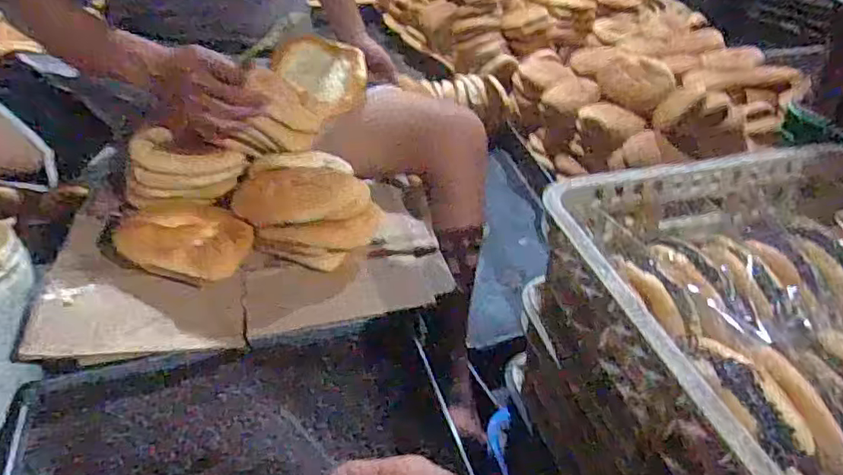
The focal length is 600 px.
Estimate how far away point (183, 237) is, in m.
0.754
